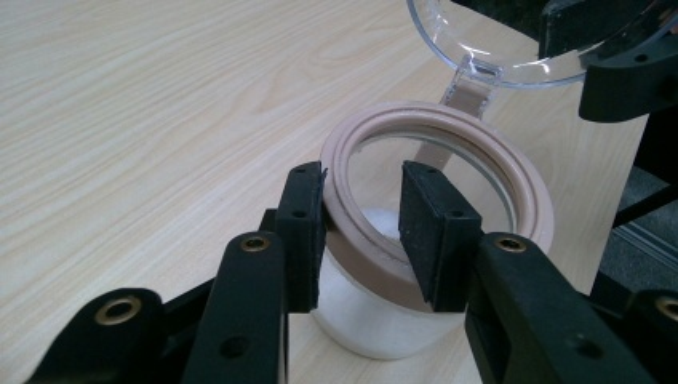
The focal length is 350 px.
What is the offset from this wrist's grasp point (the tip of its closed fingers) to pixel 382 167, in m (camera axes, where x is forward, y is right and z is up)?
(0.126, 0.021, 0.025)

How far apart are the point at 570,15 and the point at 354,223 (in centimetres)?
10.2

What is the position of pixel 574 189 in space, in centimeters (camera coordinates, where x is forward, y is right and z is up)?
(25.3, 17.3, 0.2)

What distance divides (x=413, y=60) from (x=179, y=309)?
1.029 ft

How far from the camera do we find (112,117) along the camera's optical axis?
23.5cm

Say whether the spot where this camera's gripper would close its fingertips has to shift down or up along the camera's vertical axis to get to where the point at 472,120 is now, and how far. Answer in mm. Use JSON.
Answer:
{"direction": "up", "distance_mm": 34}

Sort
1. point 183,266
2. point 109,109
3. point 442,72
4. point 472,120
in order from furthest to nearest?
1. point 442,72
2. point 109,109
3. point 183,266
4. point 472,120

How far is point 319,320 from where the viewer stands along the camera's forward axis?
0.556 feet

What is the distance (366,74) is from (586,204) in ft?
0.64

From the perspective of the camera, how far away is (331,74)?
295 mm

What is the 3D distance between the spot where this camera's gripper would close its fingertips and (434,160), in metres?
0.05

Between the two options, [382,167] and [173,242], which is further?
[382,167]

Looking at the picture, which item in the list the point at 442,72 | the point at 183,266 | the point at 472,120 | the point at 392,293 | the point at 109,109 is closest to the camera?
the point at 392,293

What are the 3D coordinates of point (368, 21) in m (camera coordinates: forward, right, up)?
(0.355, 0.030, 0.175)

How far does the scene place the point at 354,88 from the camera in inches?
11.32

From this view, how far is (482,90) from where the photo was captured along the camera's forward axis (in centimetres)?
13.2

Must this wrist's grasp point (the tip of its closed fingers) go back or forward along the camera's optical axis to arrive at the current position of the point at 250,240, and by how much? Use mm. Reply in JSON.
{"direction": "back", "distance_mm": 43}

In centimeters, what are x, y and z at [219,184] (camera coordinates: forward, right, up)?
(21.5, -7.4, 0.5)

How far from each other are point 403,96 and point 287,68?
101mm

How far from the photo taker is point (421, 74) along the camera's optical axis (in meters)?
0.31

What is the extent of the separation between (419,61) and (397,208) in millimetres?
172

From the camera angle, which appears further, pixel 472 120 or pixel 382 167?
pixel 382 167

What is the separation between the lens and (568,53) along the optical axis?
0.12 metres

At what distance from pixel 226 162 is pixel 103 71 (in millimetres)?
133

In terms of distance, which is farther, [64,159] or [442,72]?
[442,72]

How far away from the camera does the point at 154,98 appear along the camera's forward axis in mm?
251

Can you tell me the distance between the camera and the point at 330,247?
0.331 feet
